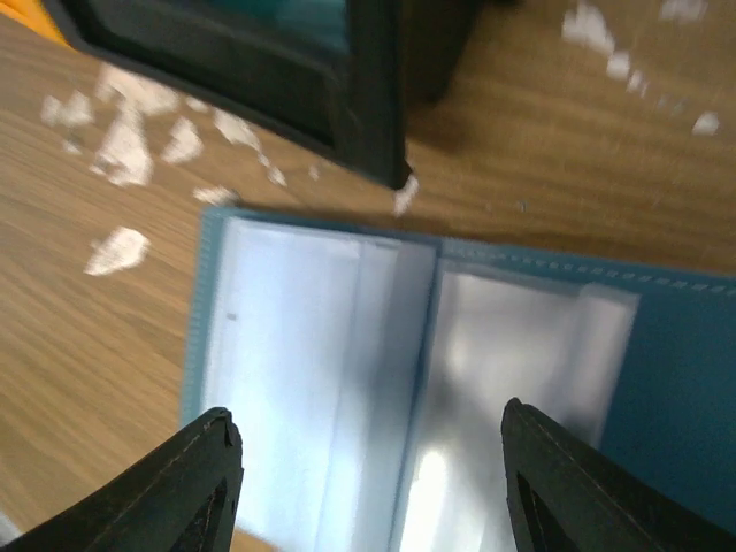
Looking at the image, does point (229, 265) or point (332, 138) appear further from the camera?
point (229, 265)

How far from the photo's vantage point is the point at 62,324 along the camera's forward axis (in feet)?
0.645

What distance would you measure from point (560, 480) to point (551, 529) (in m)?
0.015

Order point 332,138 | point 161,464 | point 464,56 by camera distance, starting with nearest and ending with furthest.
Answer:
point 161,464 → point 332,138 → point 464,56

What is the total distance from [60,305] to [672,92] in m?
0.233

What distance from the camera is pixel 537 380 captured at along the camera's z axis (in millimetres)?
107

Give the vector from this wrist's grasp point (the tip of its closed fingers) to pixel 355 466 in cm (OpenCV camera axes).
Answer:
(-0.4, 1.8, 2.5)

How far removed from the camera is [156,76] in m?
0.125

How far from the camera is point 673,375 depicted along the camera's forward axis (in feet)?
0.338

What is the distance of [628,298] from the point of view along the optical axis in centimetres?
10.5

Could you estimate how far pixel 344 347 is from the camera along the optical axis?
4.74 inches

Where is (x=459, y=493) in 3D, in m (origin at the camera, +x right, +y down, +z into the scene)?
(0.023, 0.057, 0.117)

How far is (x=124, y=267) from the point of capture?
7.02 inches

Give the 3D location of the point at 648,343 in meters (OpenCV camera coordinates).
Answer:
(0.065, 0.015, 0.105)

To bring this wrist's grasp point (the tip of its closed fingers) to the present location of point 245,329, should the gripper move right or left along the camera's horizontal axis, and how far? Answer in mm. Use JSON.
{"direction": "left", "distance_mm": 38}

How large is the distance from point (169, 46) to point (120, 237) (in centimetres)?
9.3

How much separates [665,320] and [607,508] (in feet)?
0.203

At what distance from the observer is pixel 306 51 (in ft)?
0.280

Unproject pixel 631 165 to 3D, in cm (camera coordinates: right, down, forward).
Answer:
(6.2, -2.7, 10.5)

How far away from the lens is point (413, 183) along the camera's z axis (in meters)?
0.128

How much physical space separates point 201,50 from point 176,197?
72 millimetres

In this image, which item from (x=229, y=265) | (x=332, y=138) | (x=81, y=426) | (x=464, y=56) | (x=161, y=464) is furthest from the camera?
(x=81, y=426)

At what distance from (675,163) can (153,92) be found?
0.561 ft

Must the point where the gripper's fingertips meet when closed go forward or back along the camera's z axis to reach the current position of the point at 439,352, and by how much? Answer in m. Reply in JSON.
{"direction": "forward", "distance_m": 0.023}

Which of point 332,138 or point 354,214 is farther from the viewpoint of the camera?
point 354,214

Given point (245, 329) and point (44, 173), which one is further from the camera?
point (44, 173)

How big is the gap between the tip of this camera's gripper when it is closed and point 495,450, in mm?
37
